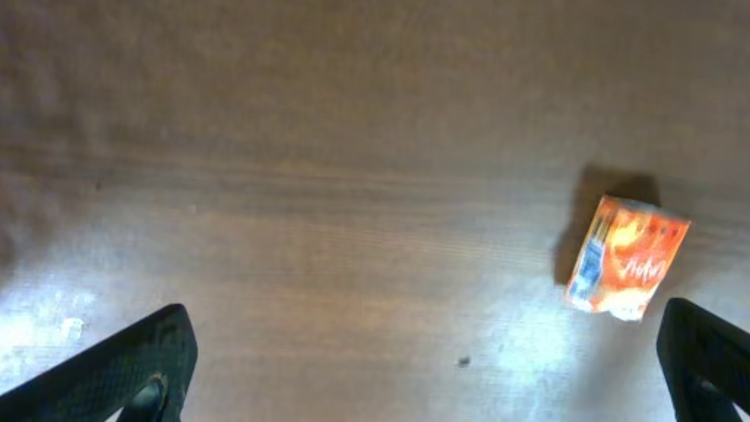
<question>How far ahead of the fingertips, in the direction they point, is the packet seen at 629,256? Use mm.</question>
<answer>around 164 millimetres</answer>
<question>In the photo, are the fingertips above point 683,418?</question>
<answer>yes</answer>
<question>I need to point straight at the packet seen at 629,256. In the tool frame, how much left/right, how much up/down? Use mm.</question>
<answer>122 millimetres right; 108 millimetres down</answer>
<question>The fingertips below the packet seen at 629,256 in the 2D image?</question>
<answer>yes</answer>
